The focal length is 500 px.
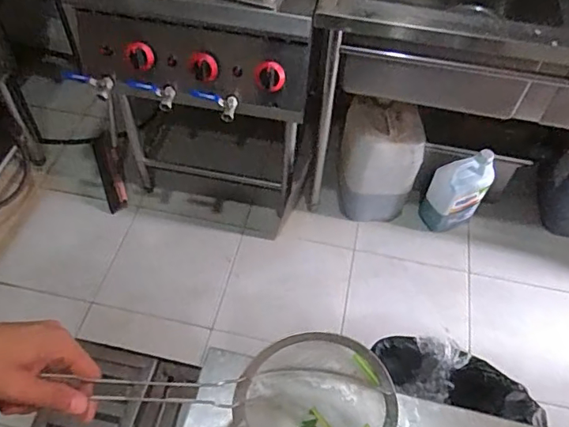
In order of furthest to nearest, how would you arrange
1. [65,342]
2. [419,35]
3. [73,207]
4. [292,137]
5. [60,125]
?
[60,125]
[73,207]
[292,137]
[419,35]
[65,342]

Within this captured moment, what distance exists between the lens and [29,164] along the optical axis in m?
1.883

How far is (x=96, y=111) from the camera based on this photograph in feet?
6.775

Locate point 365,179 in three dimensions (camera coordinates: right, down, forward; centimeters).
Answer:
(26.7, -11.1, 164.9)

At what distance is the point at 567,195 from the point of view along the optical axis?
64.28 inches

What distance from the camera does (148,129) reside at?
195.0 centimetres

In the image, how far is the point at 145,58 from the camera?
1.257 meters

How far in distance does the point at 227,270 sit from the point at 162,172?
458 mm

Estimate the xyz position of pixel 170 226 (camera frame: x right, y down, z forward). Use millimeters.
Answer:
(-407, 47, 1785)

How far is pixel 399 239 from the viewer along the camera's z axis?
5.700ft

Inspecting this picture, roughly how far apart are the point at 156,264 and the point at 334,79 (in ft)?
2.778

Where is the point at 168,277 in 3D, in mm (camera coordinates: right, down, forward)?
(-385, 212, 1665)

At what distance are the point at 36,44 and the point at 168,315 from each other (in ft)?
4.030

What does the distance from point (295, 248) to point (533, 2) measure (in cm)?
110.9

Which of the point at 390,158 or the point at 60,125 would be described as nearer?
the point at 390,158

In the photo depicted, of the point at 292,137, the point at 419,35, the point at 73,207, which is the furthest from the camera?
the point at 73,207

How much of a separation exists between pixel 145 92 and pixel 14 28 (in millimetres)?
975

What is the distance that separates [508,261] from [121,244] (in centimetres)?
132.4

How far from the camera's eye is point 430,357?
108.0 cm

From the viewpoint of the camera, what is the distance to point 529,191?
1689mm

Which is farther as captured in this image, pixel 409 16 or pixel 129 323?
pixel 129 323

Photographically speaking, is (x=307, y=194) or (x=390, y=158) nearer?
(x=390, y=158)

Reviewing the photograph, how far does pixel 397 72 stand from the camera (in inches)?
50.48
